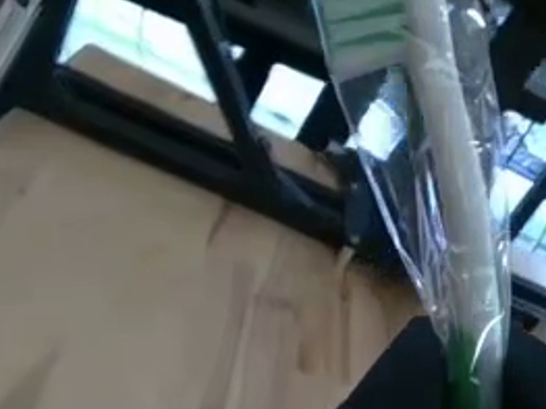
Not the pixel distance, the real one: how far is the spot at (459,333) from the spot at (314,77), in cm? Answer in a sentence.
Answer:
The direct distance between the spot at (459,333) and the spot at (314,77) works out to 91.9 centimetres.
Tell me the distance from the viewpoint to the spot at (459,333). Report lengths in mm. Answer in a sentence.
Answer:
Looking through the camera, the spot at (459,333) is about 87 millimetres away.
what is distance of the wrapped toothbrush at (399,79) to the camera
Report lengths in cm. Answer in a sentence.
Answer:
Relative to the camera, the wrapped toothbrush at (399,79) sits at a depth of 9.5 centimetres.
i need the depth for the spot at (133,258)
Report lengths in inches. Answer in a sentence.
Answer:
The spot at (133,258) lies at roughly 20.1 inches from the camera.
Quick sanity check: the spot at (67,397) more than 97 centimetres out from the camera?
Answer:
no
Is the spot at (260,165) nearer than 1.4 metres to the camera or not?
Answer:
yes
